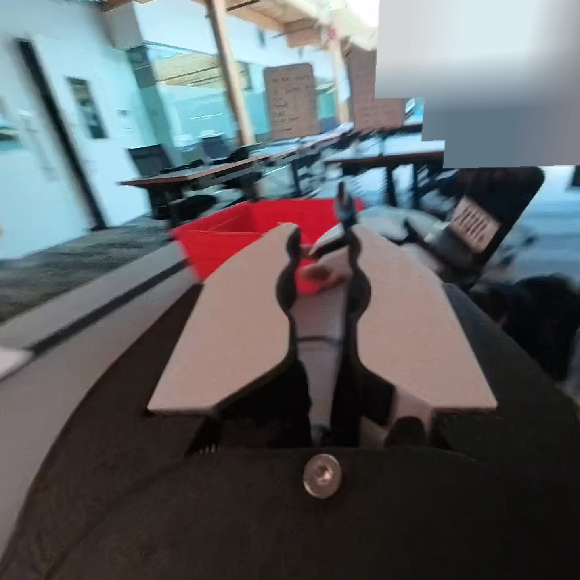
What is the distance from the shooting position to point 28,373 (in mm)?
474

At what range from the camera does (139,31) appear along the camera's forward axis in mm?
4579

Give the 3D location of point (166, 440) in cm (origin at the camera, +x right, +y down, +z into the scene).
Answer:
(-2.1, 2.6, 6.4)

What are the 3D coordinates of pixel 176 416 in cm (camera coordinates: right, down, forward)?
(-2.1, 2.3, 6.8)

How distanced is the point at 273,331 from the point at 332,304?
388 mm

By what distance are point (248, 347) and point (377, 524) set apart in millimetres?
42

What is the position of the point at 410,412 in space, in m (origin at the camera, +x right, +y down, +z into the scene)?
(0.024, 0.024, 0.065)

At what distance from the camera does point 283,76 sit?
140.7 cm

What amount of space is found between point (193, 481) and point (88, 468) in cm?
2.0

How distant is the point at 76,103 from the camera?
4467 mm

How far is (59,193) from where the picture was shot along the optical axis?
450.0 cm

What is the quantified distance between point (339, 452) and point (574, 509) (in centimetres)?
3.6

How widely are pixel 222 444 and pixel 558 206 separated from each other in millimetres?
3430

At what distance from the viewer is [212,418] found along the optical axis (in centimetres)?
6.7

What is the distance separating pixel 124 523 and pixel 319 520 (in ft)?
0.088

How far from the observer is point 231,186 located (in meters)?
3.780

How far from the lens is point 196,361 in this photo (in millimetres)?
77

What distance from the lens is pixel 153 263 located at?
30.86 inches
